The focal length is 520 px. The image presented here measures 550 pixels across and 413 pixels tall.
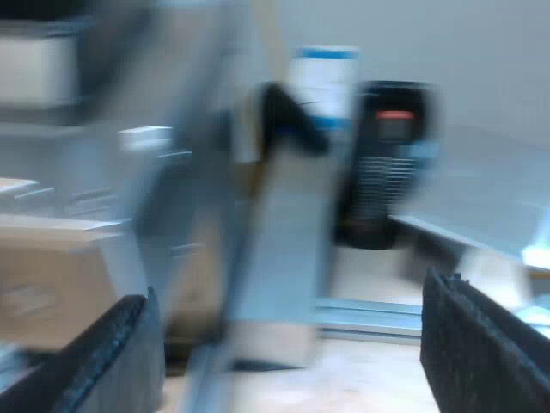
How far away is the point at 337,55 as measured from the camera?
731 mm

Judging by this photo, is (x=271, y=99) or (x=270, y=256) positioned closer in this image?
(x=270, y=256)

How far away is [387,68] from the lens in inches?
30.67

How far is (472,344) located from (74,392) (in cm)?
6.4

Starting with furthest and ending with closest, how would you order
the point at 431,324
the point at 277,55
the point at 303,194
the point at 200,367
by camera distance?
1. the point at 277,55
2. the point at 303,194
3. the point at 200,367
4. the point at 431,324

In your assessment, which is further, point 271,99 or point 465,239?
point 271,99

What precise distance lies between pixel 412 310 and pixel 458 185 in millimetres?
137

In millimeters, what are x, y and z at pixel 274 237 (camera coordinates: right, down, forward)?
(-9, 22, 552)

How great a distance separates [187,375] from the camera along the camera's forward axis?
47.3 cm

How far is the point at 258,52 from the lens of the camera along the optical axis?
78.0 cm

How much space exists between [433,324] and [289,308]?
1.265 ft

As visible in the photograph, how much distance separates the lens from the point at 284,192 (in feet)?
1.98

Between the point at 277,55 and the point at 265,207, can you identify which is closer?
the point at 265,207

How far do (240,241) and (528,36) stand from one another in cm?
51.0

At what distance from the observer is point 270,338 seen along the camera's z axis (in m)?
0.49

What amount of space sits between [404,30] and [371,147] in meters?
0.29

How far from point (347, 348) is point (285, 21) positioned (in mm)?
470

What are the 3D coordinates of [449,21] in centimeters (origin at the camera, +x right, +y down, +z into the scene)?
(23.1, -26.9, 73.4)

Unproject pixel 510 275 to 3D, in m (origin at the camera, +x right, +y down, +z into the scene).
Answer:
(0.259, 0.068, 0.600)

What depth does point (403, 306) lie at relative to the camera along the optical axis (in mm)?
553

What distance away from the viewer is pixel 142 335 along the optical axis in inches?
3.72

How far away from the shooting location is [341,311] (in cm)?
54.8

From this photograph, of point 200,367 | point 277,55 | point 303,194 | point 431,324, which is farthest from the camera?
point 277,55
